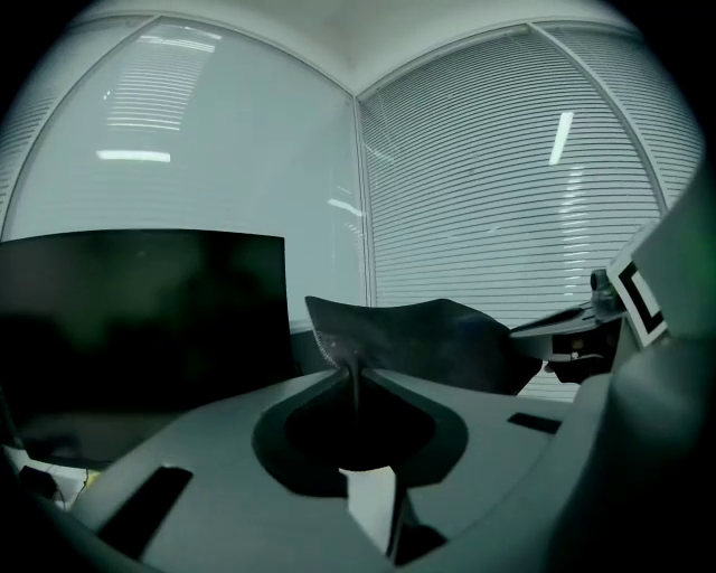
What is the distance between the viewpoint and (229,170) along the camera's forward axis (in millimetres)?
328

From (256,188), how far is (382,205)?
0.492m

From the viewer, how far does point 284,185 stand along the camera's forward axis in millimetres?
453

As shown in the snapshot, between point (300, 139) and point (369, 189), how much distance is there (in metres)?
0.368

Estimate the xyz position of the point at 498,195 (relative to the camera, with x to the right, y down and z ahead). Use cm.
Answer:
(43.6, -28.1, 38.7)

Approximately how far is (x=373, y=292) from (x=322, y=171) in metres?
0.527

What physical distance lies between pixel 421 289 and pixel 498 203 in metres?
0.379

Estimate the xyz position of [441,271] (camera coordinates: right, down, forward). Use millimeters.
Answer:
(286, -53, 529)

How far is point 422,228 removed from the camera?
0.567m

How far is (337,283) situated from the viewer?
0.583 metres

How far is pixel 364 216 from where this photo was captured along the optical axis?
0.713 meters

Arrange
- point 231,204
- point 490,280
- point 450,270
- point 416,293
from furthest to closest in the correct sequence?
1. point 416,293
2. point 450,270
3. point 490,280
4. point 231,204

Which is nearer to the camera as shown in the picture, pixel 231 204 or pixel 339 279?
pixel 231 204

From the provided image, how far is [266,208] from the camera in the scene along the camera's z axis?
1.345 ft

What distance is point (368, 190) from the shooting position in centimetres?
72.5

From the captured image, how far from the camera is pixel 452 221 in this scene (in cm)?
49.3

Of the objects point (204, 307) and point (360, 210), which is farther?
point (360, 210)

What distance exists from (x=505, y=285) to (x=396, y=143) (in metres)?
0.717

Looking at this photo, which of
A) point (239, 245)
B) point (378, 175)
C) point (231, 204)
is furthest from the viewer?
point (378, 175)

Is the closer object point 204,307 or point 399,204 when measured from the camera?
point 204,307

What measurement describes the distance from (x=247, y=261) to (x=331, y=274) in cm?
36.0

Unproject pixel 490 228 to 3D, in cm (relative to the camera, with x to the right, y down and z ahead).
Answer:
(40.4, -17.5, 41.3)

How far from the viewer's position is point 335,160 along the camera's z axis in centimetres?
62.9
